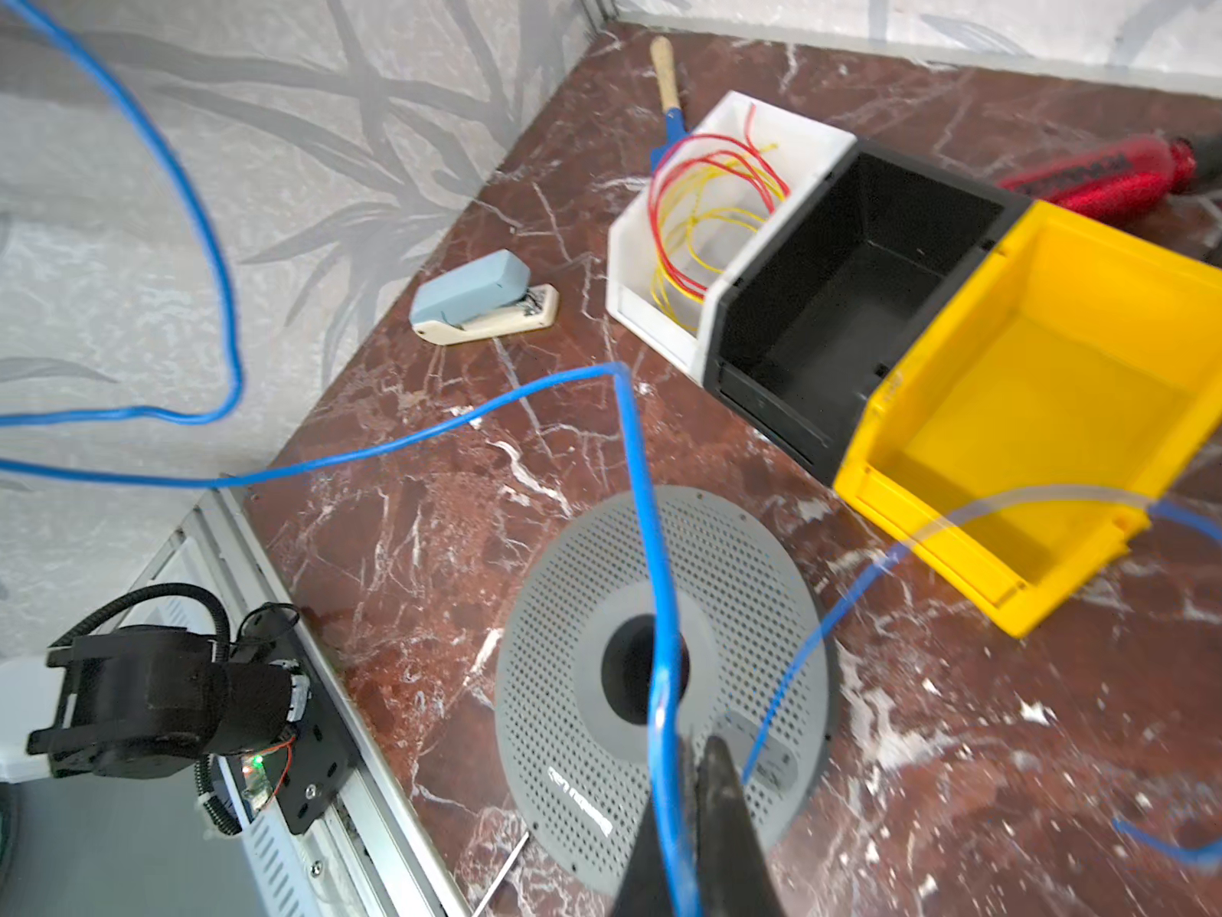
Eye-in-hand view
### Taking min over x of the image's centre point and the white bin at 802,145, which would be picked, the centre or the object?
the centre

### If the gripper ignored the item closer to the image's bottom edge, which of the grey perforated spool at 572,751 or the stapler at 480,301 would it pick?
the stapler

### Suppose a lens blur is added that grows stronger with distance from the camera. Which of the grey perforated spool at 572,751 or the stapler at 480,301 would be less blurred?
the grey perforated spool

